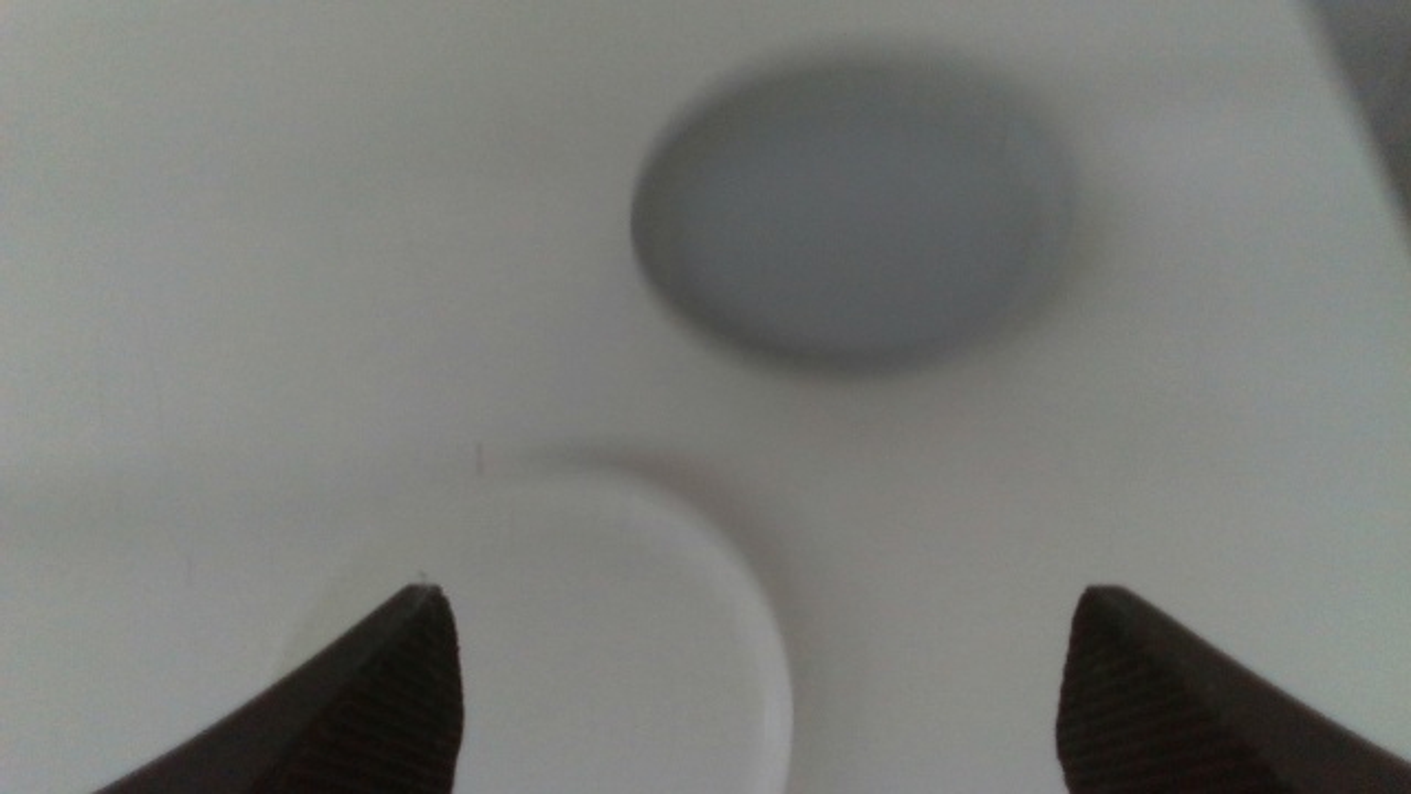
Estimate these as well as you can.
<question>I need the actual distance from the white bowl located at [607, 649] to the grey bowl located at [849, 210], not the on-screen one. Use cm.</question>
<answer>~21.5cm</answer>
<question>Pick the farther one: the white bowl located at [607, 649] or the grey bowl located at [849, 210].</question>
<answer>the grey bowl</answer>
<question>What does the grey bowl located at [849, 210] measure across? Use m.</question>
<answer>~0.192m</answer>
